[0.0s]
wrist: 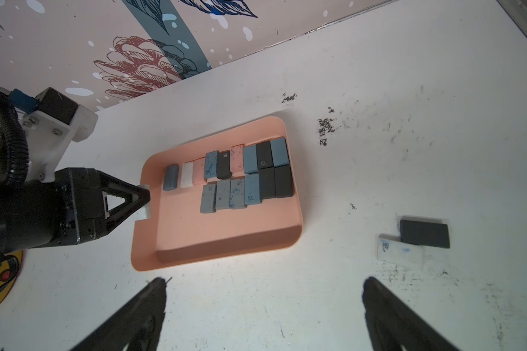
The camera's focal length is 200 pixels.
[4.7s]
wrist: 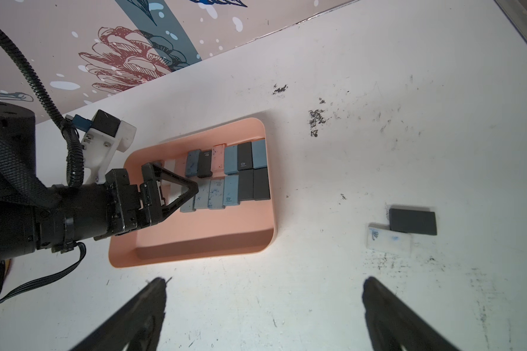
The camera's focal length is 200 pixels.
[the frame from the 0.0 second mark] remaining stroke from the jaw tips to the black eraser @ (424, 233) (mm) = 116
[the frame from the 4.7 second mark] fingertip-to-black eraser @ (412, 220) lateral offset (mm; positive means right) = +172
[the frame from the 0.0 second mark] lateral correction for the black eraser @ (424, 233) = right
